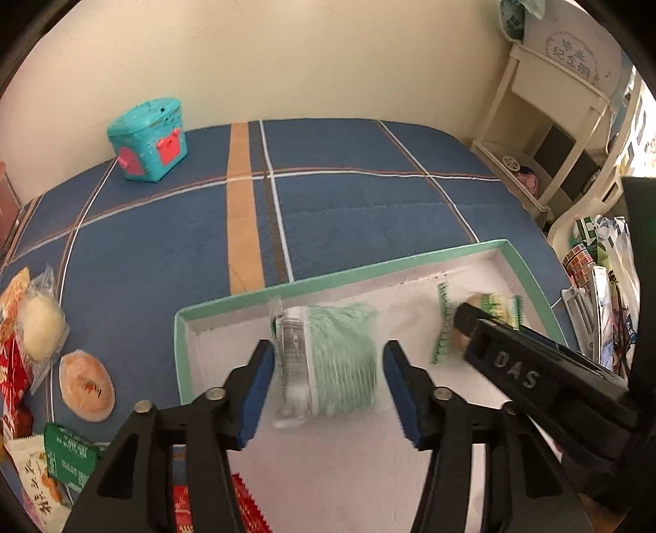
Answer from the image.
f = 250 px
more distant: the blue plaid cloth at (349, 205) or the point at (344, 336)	The blue plaid cloth at (349, 205).
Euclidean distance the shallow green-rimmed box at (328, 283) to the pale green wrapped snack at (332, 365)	5 centimetres.
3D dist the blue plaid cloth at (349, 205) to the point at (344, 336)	14 centimetres.
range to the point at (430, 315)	18 centimetres.
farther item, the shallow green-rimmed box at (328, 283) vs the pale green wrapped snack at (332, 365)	The shallow green-rimmed box.
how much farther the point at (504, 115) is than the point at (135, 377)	25 centimetres.
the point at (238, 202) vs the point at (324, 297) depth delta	5 centimetres.
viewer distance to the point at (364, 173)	26 centimetres.
